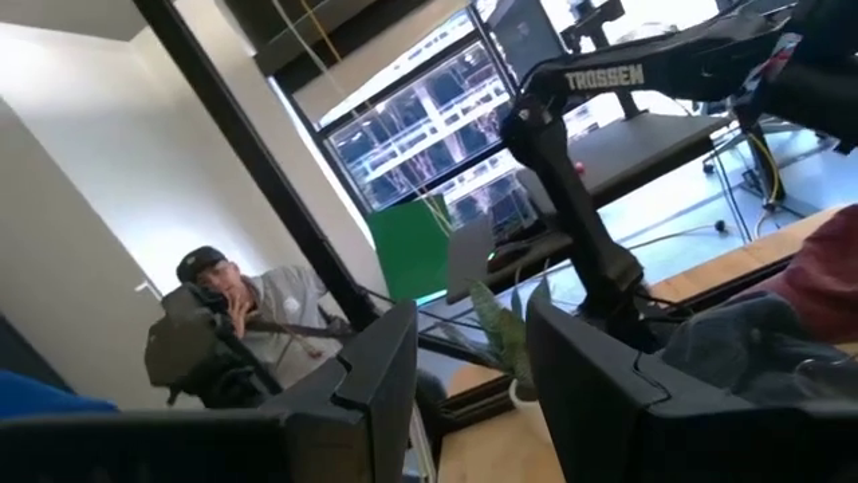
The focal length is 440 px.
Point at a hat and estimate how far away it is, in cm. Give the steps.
Position in the image: (207, 255)
Opposite edges: (178, 277), (215, 250)
Apparent size = sqrt((215 - 178)^2 + (277 - 250)^2) = 46 px
Physical size ≈ 14.5 cm
Distance = focal length * physical size / apparent size = 440 * 14.5 / 46 = 138.7 cm
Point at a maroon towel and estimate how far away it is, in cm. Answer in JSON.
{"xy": [818, 282], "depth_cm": 54.1}
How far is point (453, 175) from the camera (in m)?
3.551
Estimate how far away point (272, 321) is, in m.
1.572
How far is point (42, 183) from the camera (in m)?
2.550
